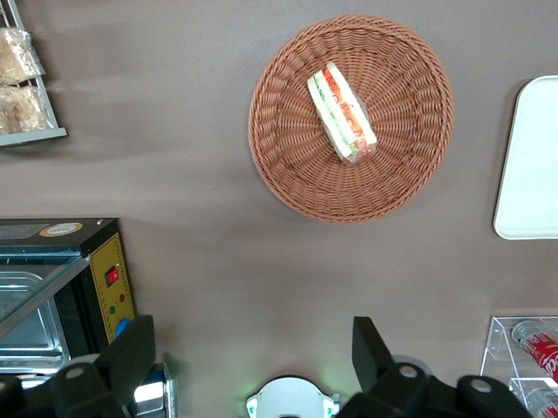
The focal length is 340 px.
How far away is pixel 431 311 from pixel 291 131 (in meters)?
0.438

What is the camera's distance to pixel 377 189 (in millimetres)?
555

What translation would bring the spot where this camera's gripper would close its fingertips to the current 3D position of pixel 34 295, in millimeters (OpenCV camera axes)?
(-279, 45, 233)

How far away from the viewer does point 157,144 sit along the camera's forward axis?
560mm

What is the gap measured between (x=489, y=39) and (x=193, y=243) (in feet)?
1.886

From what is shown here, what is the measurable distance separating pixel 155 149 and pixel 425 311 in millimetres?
580

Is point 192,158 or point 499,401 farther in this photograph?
point 192,158

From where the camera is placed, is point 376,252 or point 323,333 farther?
point 323,333

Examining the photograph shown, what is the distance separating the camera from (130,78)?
1.726 ft

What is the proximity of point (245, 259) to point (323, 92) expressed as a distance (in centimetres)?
32.3

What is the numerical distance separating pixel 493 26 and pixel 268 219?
1.469 ft

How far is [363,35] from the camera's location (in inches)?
18.13

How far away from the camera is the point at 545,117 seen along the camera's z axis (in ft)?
1.726

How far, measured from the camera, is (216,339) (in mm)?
689

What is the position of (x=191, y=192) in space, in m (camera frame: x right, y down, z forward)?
(-0.156, -0.036, 0.587)

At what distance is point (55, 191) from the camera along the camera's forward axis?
0.591 metres

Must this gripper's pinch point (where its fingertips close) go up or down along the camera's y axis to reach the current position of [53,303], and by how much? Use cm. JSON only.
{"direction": "down", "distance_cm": 8.6}

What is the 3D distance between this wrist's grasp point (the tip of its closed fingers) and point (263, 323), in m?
0.537

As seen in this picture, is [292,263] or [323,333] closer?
[292,263]

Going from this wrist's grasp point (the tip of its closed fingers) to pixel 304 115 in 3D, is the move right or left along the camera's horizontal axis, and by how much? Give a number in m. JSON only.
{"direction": "right", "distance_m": 0.048}

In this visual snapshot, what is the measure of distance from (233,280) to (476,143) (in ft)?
1.588

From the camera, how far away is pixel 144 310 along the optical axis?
2.199 feet

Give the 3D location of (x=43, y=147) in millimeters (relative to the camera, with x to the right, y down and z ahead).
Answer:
(-401, -111, 566)

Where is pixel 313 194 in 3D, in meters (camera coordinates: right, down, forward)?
(0.052, -0.031, 0.556)

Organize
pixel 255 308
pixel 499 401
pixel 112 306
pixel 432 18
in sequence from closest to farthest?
1. pixel 499 401
2. pixel 432 18
3. pixel 112 306
4. pixel 255 308

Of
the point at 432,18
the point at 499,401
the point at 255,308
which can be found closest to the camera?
the point at 499,401

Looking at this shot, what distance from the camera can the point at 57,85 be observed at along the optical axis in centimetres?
53.1
